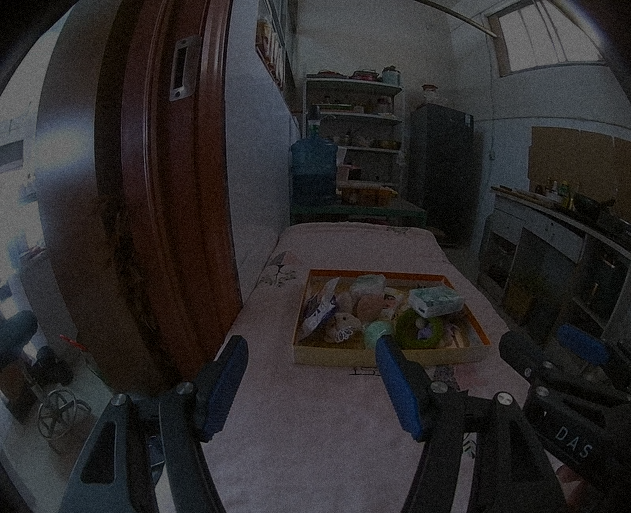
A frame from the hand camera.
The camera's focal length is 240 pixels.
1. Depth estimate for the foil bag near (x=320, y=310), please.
About 33 centimeters.
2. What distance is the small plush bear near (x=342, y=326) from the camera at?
About 34 centimeters.
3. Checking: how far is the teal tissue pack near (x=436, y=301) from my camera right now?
About 30 centimeters.
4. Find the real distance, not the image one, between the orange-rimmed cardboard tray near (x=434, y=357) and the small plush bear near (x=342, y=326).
About 14 centimeters.
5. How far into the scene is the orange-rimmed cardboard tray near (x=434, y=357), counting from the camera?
About 29 centimeters.
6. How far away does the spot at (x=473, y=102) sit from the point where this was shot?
About 171 centimeters.
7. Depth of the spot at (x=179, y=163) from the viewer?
About 25 centimeters.
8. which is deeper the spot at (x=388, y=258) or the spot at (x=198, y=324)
The spot at (x=388, y=258).
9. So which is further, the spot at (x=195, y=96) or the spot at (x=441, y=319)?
The spot at (x=441, y=319).
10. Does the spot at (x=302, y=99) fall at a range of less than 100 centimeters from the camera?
Nope.
